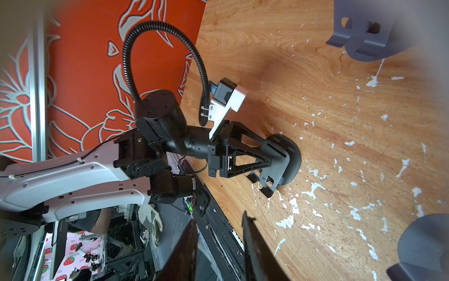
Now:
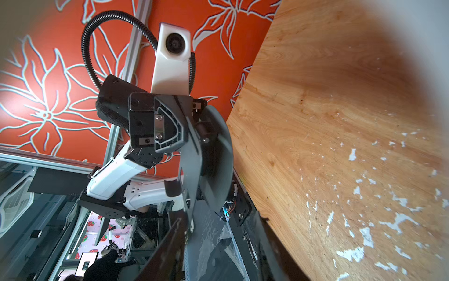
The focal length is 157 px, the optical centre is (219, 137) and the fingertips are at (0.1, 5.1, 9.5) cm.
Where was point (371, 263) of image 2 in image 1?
[298, 226]
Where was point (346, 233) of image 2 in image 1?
[281, 206]
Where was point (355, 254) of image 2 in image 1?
[288, 222]
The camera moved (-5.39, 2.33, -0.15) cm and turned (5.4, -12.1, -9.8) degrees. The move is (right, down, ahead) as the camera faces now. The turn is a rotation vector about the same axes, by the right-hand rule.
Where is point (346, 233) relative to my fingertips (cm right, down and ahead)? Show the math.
Same point in image 1: (281, 206)
Lens distortion: small
Corrected for the turn = (281, 206) rotated by (-5.4, 12.1, 9.8) degrees = (311, 248)
Disparity in x = 311 - 346 = -35 px
Pixels from centre = 311 - 219 = 92 px
Depth = (focal length * move right - pixels from centre * move ahead) / disparity = (157 * (-5.39) - 92 * (-0.15)) / (-35) = (-846.23 - (-13.8)) / (-35) = -832.43 / (-35) = 23.8 cm
Right of the camera ≈ 19.2 cm
Down from the camera ≈ 13.7 cm
From the fingertips = (right, down, depth) - fingertips = (19.2, 13.7, 23.8) - (0.1, 5.1, 9.5) = (19.1, 8.6, 14.3) cm
Between the fingers? no
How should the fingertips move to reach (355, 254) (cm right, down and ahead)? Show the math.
Same point in image 1: (288, 222)
Lens distortion: small
Corrected for the turn = (288, 222) rotated by (-5.4, 12.1, 9.8) degrees = (318, 270)
Disparity in x = 318 - 355 = -37 px
Pixels from centre = 318 - 219 = 99 px
Depth = (focal length * move right - pixels from centre * move ahead) / disparity = (157 * (-5.39) - 99 * (-0.15)) / (-37) = (-846.23 - (-14.85)) / (-37) = -831.38 / (-37) = 22.5 cm
Right of the camera ≈ 19.4 cm
Down from the camera ≈ 15.7 cm
From the fingertips = (right, down, depth) - fingertips = (19.4, 15.7, 22.5) - (0.1, 5.1, 9.5) = (19.3, 10.6, 13.0) cm
Between the fingers? no
